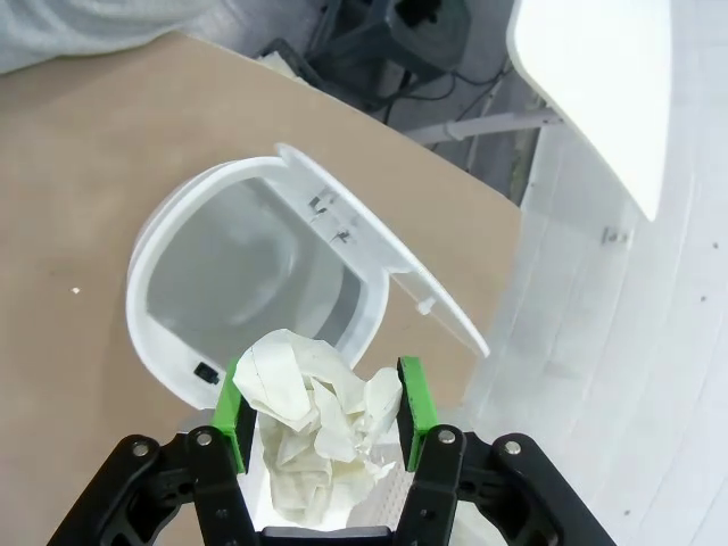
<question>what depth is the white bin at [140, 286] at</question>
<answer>0.168 m.</answer>
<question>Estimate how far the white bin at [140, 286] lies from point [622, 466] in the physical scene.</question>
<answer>1.523 m.</answer>
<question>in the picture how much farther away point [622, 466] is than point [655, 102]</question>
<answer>0.455 m.</answer>
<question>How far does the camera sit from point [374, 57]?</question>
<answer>0.994 m.</answer>
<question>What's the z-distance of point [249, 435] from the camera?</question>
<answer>0.118 m.</answer>
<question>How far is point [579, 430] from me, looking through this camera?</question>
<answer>1.306 m.</answer>
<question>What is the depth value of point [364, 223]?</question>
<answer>0.210 m.</answer>
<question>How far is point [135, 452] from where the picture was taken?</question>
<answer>0.092 m.</answer>
